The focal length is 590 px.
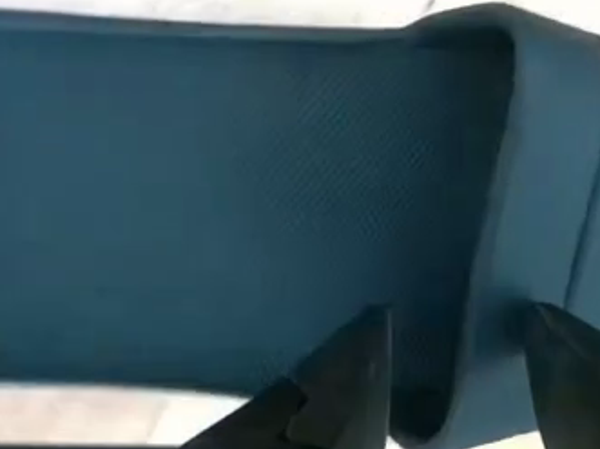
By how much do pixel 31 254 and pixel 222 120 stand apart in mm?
49

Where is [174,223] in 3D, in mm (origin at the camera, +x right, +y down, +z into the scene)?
(-27, 0, 136)

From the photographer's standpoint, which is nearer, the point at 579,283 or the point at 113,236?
the point at 579,283

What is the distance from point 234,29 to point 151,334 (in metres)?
0.071

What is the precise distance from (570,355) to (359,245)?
0.221ft

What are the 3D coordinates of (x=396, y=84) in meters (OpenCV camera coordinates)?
(0.022, -0.032, 0.131)

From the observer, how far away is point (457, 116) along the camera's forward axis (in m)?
0.129

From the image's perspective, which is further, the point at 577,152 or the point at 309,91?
the point at 309,91

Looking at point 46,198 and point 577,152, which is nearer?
point 577,152

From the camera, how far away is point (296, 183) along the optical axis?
0.448ft

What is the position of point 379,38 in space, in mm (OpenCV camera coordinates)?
(18, -42, 131)

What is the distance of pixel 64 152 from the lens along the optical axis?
0.131 metres

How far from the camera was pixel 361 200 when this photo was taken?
137mm

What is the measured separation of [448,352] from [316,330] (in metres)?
0.032

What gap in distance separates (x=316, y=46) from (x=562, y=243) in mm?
68

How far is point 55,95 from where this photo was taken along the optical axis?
128mm

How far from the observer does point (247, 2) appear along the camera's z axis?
150 millimetres

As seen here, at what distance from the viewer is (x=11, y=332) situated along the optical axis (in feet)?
0.448

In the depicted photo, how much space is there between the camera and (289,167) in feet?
0.446

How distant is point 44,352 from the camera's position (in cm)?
13.9

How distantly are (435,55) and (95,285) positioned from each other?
0.091m
